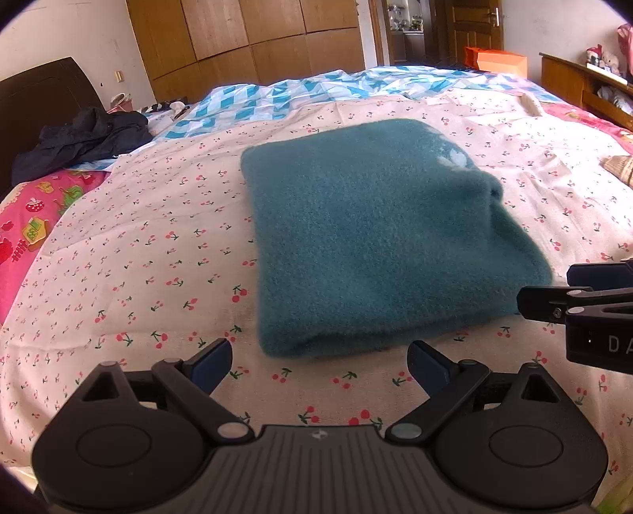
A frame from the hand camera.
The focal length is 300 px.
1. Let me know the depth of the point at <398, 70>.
Somewhere near 0.929 m.
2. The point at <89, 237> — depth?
0.358 m from the camera.
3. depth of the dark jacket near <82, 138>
The camera is 0.531 m from the dark jacket near <82, 138>.
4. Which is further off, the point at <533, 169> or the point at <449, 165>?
The point at <533, 169> is further.
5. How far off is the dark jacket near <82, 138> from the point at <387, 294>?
I'd say 0.849 m.
